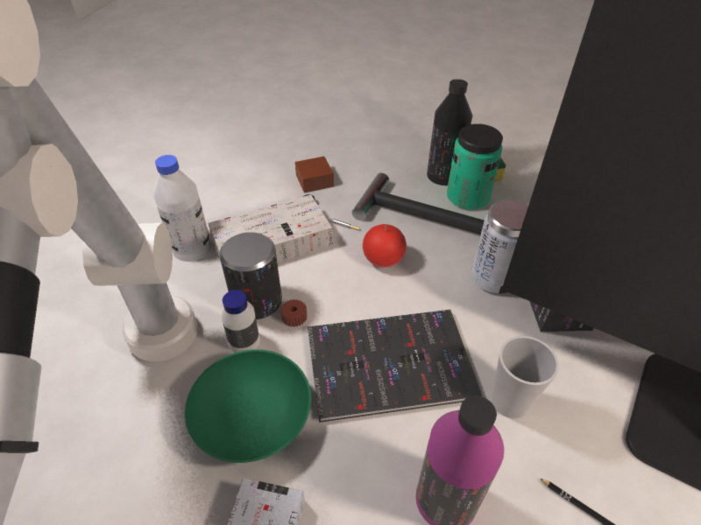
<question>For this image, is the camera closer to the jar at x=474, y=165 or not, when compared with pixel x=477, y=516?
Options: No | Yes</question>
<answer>No</answer>
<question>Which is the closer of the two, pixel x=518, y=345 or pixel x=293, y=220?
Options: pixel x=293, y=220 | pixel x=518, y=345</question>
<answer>pixel x=518, y=345</answer>
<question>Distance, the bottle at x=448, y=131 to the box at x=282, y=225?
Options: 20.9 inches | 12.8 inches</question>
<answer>12.8 inches</answer>
